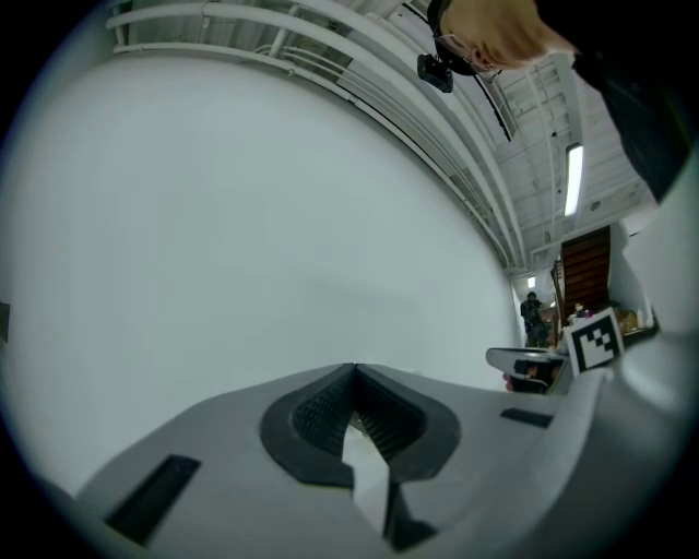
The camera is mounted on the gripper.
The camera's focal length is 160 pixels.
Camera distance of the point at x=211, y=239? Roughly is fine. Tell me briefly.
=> About 300 mm.
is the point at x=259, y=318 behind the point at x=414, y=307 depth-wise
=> no
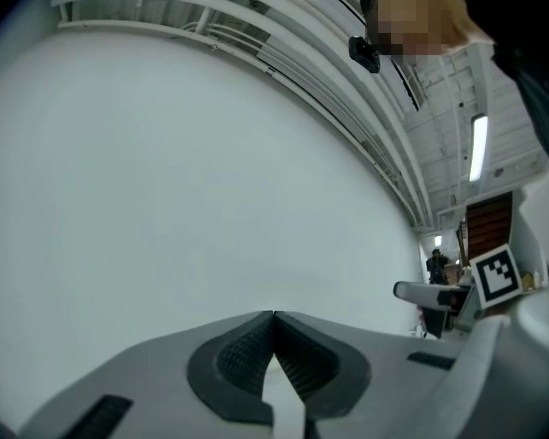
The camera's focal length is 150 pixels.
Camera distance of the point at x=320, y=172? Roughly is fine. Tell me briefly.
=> About 875 mm.
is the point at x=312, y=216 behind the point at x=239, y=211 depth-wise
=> yes
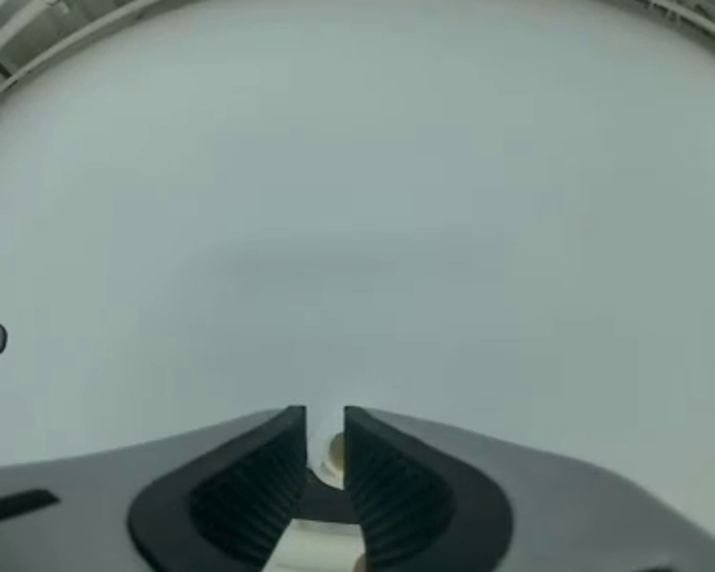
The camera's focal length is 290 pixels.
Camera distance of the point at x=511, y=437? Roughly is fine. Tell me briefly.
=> About 348 mm.
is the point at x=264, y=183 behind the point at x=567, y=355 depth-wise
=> yes
